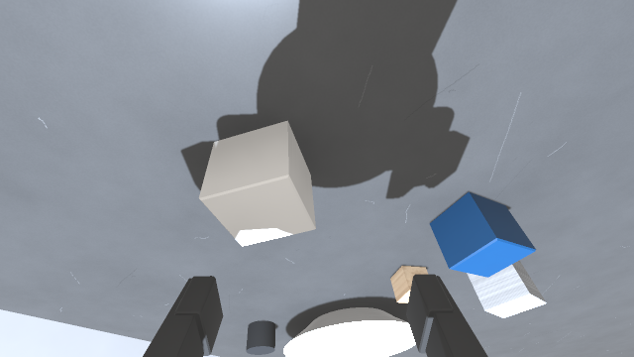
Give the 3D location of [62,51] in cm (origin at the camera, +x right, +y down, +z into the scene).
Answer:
(-9.6, -4.8, 11.0)

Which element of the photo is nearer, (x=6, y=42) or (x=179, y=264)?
(x=6, y=42)

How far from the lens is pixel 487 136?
0.16 m

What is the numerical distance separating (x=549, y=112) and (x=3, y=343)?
571mm

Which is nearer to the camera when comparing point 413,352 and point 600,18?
point 600,18

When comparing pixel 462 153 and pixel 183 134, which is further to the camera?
pixel 462 153

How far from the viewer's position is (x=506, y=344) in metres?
0.48

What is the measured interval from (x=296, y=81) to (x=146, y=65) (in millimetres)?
60

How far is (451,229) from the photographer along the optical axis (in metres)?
0.19

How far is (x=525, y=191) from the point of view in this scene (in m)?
0.19

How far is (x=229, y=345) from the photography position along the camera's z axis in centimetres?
36.6

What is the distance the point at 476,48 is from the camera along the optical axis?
0.401 feet

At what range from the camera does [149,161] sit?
15.0 centimetres

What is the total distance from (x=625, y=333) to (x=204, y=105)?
0.74m

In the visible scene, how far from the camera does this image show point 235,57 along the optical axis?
0.382ft

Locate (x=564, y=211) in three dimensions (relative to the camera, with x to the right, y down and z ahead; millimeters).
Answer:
(182, 24, 215)

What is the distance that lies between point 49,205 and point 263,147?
0.14m
